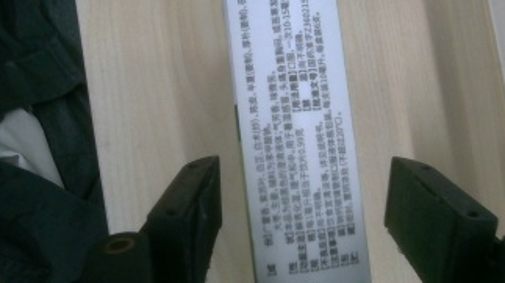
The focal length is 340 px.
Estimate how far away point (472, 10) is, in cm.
18.1
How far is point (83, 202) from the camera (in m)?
0.240
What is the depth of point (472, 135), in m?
0.183
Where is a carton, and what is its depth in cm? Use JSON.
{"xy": [297, 149], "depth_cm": 8.0}
